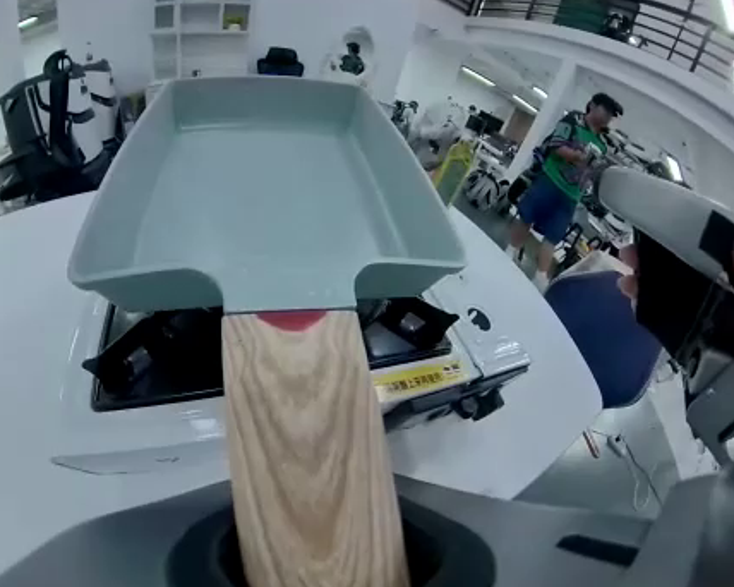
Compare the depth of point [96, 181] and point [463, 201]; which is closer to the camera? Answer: point [96, 181]
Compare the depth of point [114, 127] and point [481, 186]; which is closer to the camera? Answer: point [114, 127]
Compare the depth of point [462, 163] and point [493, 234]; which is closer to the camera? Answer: point [462, 163]
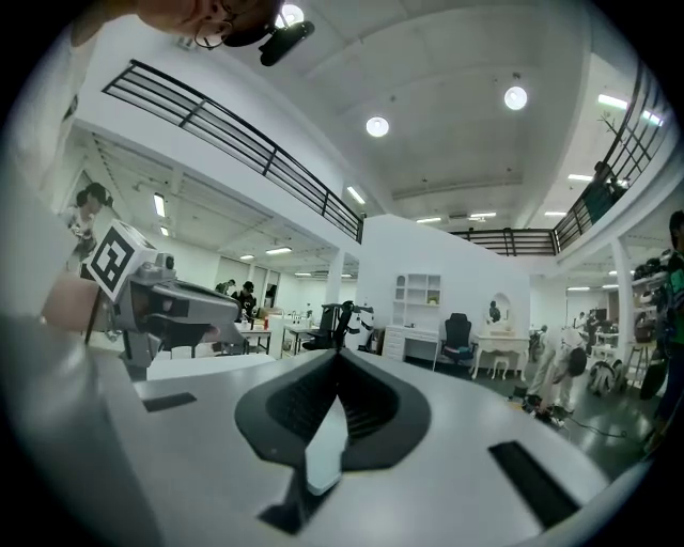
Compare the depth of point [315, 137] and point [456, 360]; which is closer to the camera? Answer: point [456, 360]
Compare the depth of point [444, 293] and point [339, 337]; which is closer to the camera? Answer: point [339, 337]
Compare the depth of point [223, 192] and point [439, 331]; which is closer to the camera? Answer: point [223, 192]
